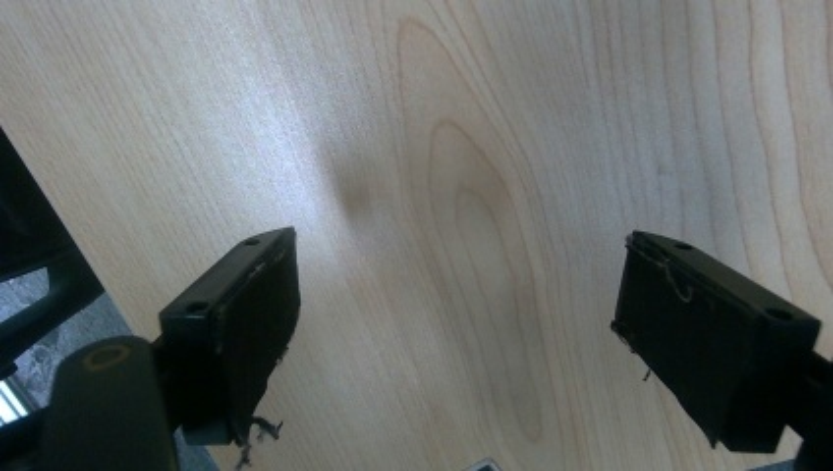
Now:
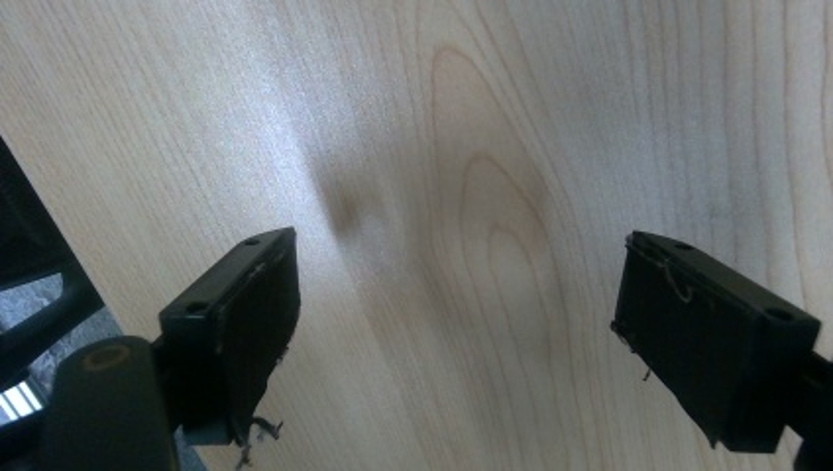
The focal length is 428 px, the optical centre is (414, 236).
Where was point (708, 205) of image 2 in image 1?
[656, 163]
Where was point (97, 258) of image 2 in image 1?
[86, 229]
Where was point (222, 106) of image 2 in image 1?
[204, 80]
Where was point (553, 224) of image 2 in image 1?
[515, 185]
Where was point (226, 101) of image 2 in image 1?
[207, 74]
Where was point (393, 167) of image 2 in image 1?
[365, 135]
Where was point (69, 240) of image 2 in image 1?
[59, 212]
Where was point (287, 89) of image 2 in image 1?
[264, 62]
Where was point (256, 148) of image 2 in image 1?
[236, 119]
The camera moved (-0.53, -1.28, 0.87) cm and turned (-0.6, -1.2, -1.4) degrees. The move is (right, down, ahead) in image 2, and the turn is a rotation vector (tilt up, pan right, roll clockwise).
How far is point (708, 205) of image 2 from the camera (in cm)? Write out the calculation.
Same point in image 1: (656, 163)
Lens distortion: small
Corrected for the turn = (656, 163) rotated by (0.6, 1.2, 1.4) degrees = (670, 164)
Shift in y = 164 - 205 = -41 px
Pixels from centre = 164 - 236 = -72 px
Depth = (focal length × move down - pixels from centre × move ahead) / shift = (428 × (-1.28) - (-72) × 0.87) / (-41) = (-547.84 - (-62.64)) / (-41) = -485.2 / (-41) = 11.8 cm
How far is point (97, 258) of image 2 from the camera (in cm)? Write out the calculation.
Same point in image 1: (86, 229)
Lens distortion: small
Corrected for the turn = (86, 229) rotated by (0.6, 1.2, 1.4) degrees = (100, 217)
Shift in y = 217 - 258 = -41 px
Pixels from centre = 217 - 236 = -19 px
Depth = (focal length × move down - pixels from centre × move ahead) / shift = (428 × (-1.28) - (-19) × 0.87) / (-41) = (-547.84 - (-16.53)) / (-41) = -531.31 / (-41) = 13.0 cm
